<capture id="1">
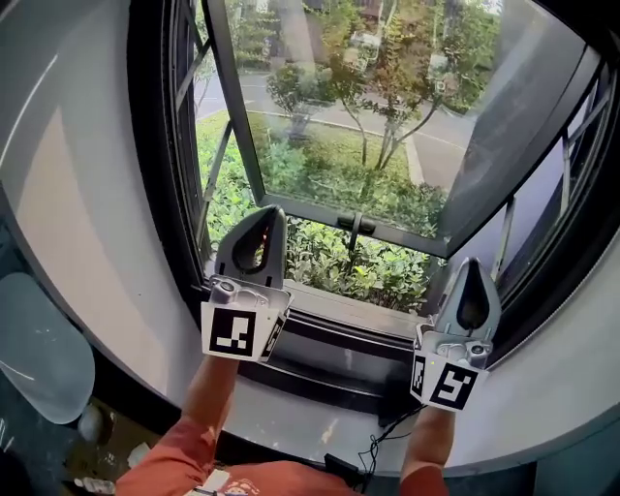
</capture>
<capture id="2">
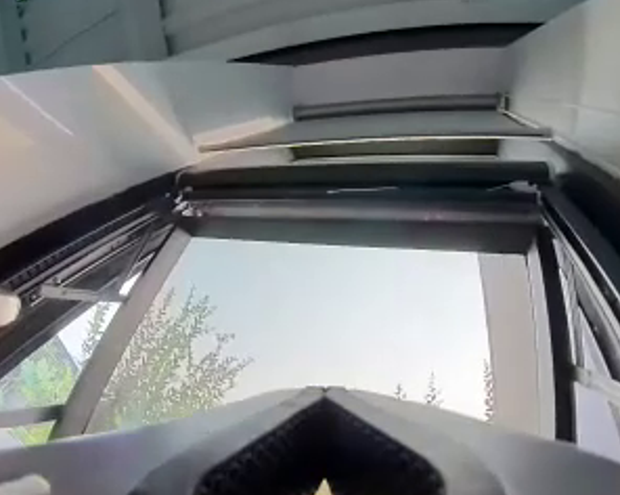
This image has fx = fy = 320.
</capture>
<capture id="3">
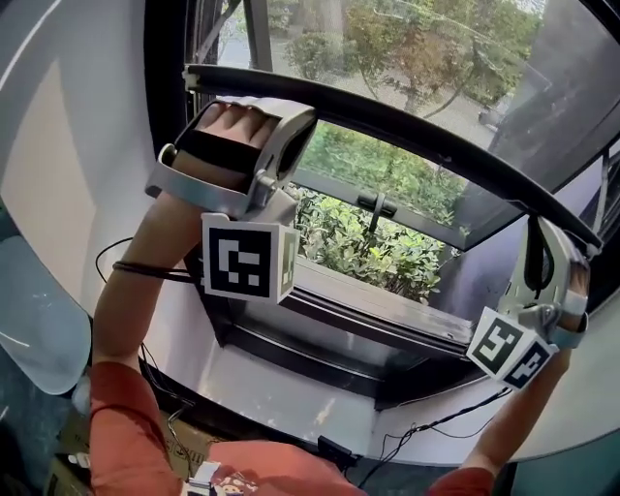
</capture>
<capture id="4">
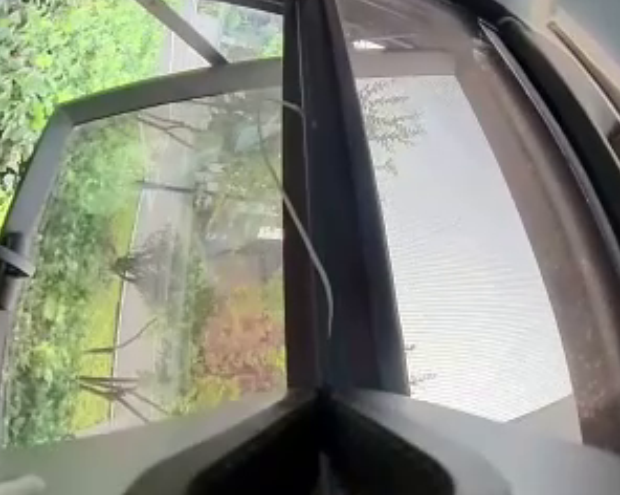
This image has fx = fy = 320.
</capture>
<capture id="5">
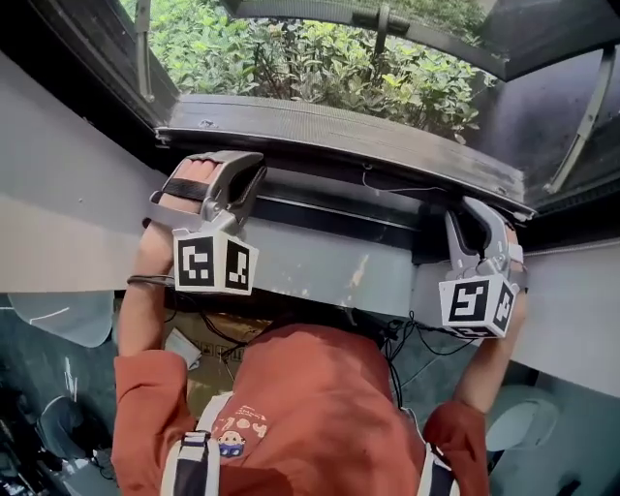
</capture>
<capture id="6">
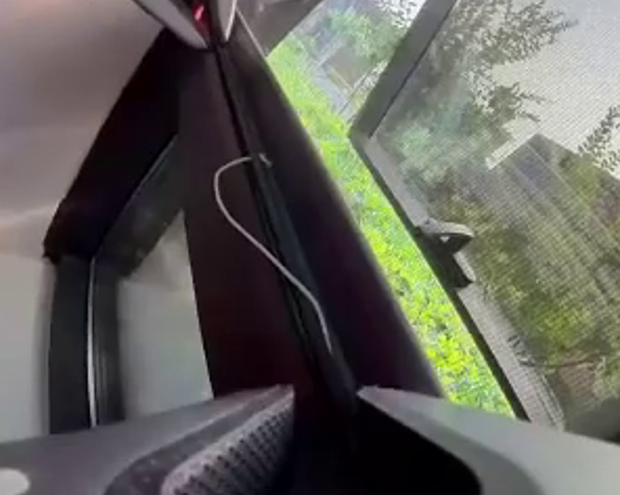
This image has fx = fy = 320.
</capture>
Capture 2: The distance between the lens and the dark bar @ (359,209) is 497 mm.
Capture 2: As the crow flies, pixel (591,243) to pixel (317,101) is 1108 mm.
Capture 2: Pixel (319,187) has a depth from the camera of 524 mm.
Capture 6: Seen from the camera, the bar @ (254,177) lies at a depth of 154 mm.
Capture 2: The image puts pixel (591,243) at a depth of 238 mm.
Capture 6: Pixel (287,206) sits 140 mm from the camera.
